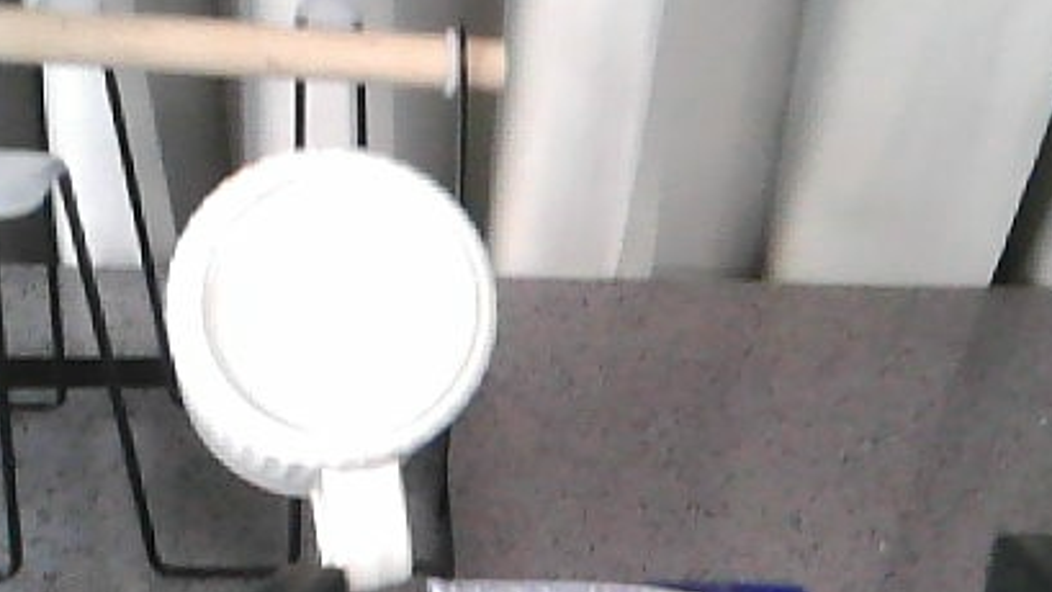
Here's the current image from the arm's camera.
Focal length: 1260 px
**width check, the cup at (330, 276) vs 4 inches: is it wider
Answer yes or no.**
No

